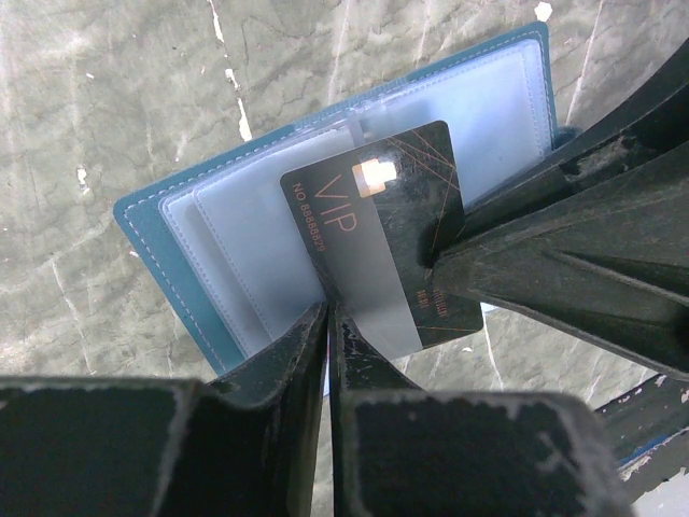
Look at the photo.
- Find the true width of the dark card at <377, 221>. [cm] Just the number.
= 5.2
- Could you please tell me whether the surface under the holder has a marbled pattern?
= Yes, the surface has a grey marbled pattern.
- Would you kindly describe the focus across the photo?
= Mostly sharp, with blurry gripper parts nearest the camera
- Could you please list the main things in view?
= Dark card, blue holder with clear sleeves, black gripper, grey marbled surface
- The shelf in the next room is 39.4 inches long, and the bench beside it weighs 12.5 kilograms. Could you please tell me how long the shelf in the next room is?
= The shelf in the next room is 39.4 inches long.
